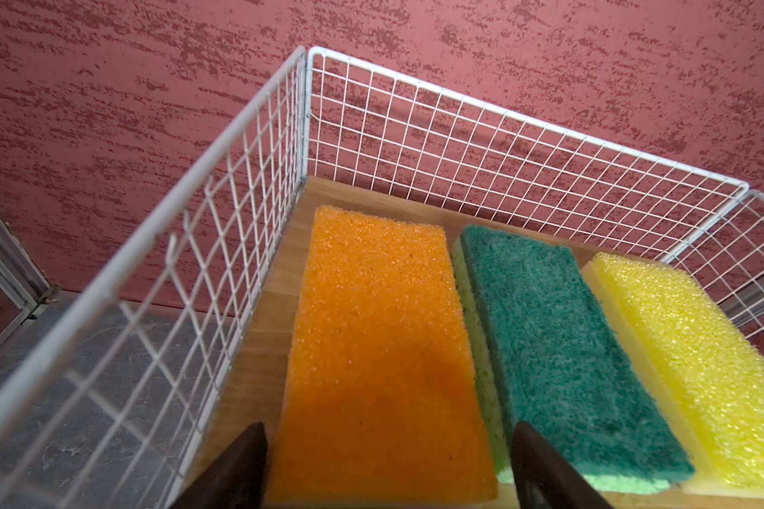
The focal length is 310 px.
[request] Which direction of camera yaw, left or right, would bring the yellow sponge at (x=714, y=408) closer to the middle of the image?
[reply] Right.
[request] Would a student be correct in claiming the camera is closer to the yellow sponge at (x=714, y=408) than to the orange sponge at (x=383, y=439)?
[reply] No.
[request] Turned a quarter turn clockwise, would the yellow sponge at (x=714, y=408) sit above the green sponge at (x=553, y=361) in the picture?
[reply] No.
[request] To separate the green sponge at (x=553, y=361) from the gripper, is it good advice to move the green sponge at (x=553, y=361) toward the camera image's left?
[reply] No.
